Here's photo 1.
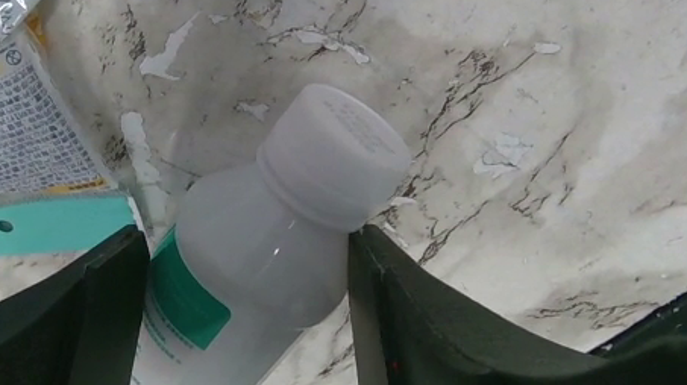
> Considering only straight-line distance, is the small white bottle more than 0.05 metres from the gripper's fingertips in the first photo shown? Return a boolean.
false
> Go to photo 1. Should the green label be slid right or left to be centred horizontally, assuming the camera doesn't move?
right
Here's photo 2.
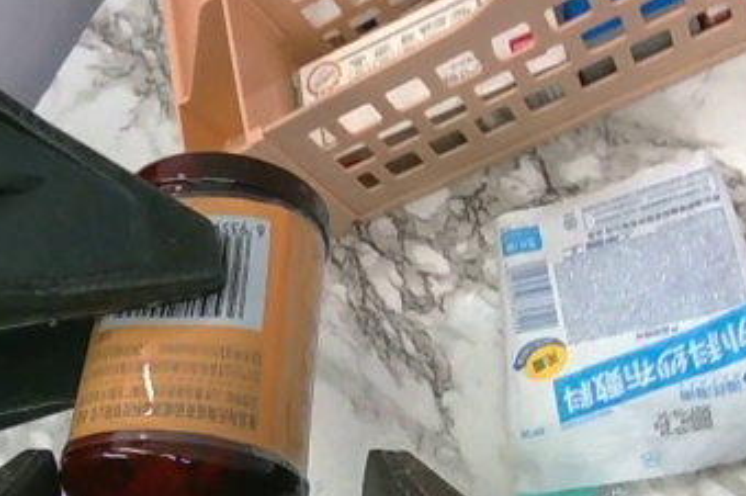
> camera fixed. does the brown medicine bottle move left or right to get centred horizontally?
right
